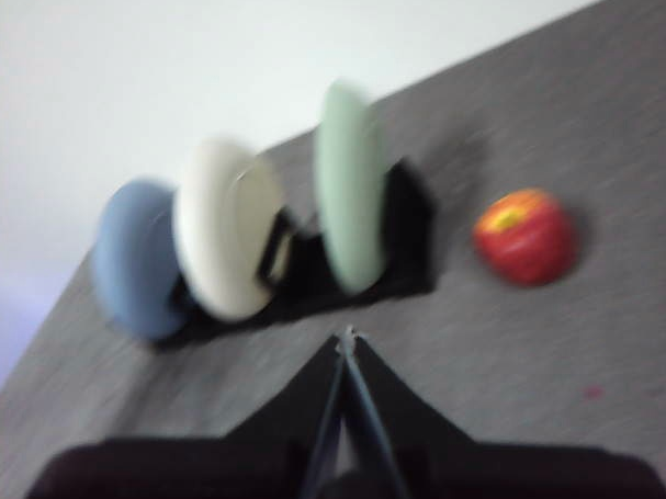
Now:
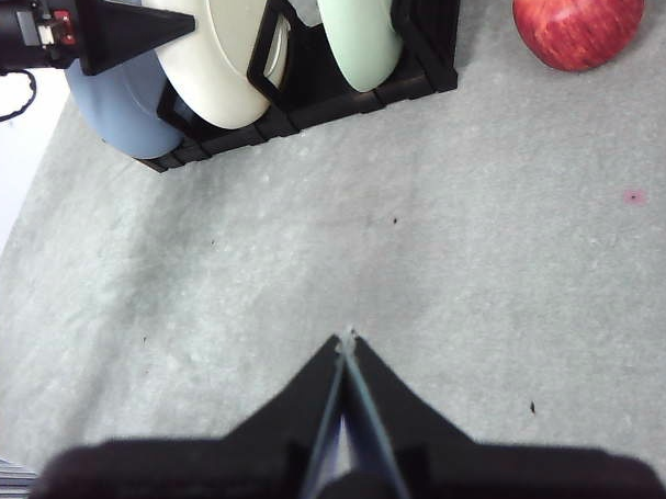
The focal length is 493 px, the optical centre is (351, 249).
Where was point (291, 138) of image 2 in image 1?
[289, 326]
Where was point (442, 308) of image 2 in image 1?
hidden
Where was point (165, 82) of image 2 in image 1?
[180, 274]
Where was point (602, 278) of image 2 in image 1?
hidden
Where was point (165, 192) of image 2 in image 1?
[160, 372]
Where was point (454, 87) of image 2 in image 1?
[433, 290]
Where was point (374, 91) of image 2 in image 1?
[364, 293]
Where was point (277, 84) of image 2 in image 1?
[280, 280]
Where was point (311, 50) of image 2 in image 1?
[310, 253]
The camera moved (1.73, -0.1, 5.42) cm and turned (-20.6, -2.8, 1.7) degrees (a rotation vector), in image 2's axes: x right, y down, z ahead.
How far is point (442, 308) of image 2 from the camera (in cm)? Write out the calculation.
Same point in image 1: hidden, so can't triangulate
Depth ≈ 33.1 cm
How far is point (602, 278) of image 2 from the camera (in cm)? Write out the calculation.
Same point in image 1: hidden, so can't triangulate
Depth ≈ 28.2 cm
